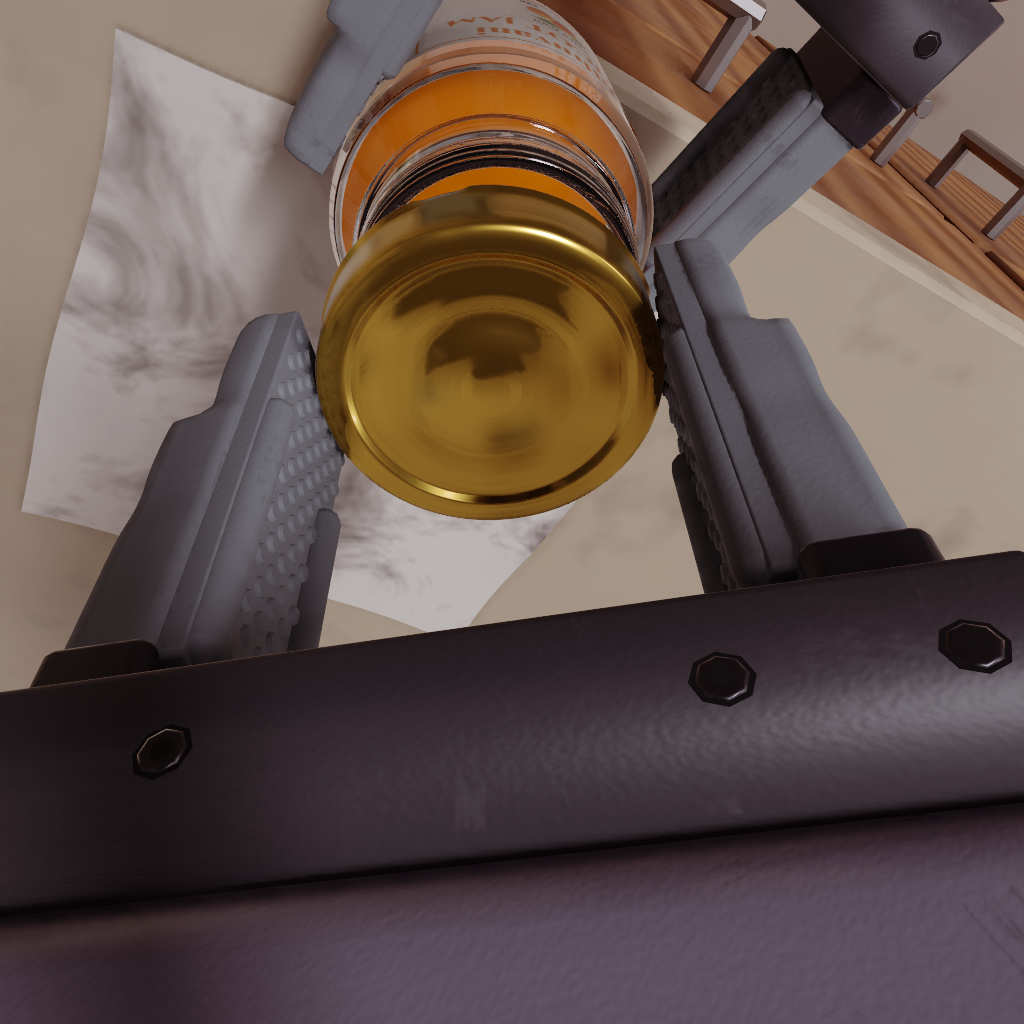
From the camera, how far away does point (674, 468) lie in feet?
0.43

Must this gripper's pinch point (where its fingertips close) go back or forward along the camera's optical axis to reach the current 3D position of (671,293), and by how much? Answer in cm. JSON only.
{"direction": "back", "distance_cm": 2.5}

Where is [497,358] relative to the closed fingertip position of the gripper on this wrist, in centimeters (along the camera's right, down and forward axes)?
(0.2, 0.4, -1.1)

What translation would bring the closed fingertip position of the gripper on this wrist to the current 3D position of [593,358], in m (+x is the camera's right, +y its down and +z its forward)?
(0.018, 0.003, -0.009)

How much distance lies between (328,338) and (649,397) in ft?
0.18

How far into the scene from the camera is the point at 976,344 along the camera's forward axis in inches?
12.36

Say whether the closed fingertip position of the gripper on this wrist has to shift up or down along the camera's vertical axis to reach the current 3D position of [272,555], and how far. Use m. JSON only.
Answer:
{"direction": "down", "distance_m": 0.035}

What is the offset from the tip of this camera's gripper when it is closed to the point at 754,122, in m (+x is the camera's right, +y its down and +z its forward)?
(0.058, -0.057, 0.036)

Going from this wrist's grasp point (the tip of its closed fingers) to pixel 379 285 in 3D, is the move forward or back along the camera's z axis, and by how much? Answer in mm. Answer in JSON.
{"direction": "back", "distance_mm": 20}

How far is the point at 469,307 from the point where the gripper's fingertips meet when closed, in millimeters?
16

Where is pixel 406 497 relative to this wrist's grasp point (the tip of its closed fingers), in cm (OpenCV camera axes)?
(-1.5, 2.6, 0.8)

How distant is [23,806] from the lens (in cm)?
6.4

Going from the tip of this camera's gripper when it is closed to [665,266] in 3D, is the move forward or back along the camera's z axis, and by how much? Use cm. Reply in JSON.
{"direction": "back", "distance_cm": 1.9}

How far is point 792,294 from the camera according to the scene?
0.30 meters

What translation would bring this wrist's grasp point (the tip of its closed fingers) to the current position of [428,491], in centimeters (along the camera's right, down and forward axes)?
(-1.1, 2.5, 0.7)

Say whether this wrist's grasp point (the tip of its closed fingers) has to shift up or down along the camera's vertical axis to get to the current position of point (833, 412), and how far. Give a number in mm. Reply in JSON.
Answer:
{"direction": "down", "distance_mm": 17}

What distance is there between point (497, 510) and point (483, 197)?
57mm

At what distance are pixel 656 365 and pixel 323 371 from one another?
55mm

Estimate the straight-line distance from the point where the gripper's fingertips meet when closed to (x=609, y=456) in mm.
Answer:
29

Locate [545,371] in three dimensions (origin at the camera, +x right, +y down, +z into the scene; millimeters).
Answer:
(6, -24, 143)
